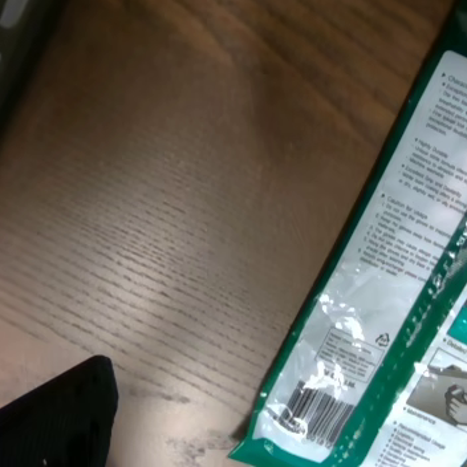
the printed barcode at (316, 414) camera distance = 25.1 cm
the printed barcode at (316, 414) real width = 3.5 cm
